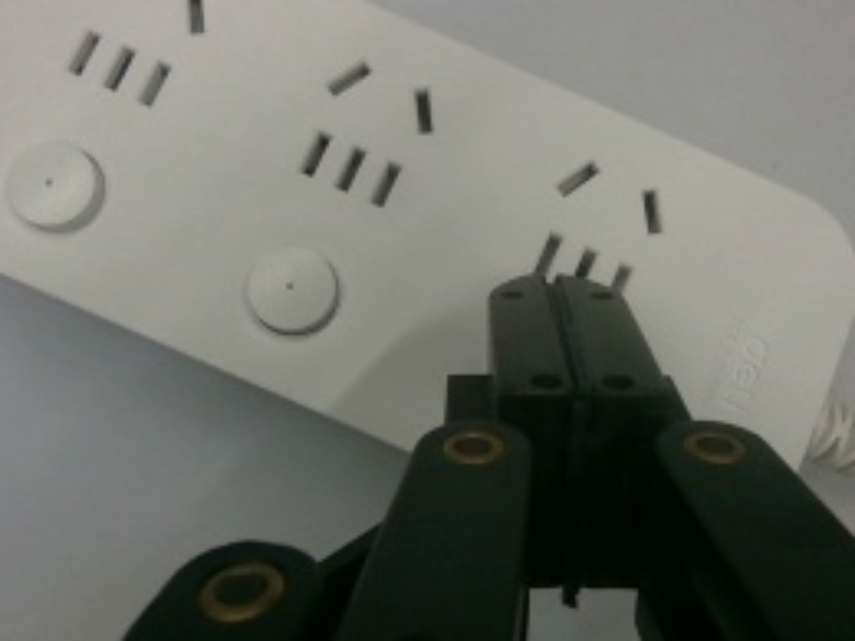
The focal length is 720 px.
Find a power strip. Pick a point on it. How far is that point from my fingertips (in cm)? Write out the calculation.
Where the fingertips would meet: pixel (563, 381), depth ≈ 11.2 cm
Power strip: pixel (215, 152), depth ≈ 11.9 cm
Forward = object depth − fingertip depth = 11.9 − 11.2 = 0.7 cm
Right of the fingertips ≈ -5.7 cm
Down from the fingertips ≈ -3.8 cm
Straight-line distance = √(forward² + right² + down²) = √(0.7² + (-5.7)² + (-3.8)²) = 6.9 cm
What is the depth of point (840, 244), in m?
0.123
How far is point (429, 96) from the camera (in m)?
0.122
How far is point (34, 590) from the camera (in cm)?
14.0
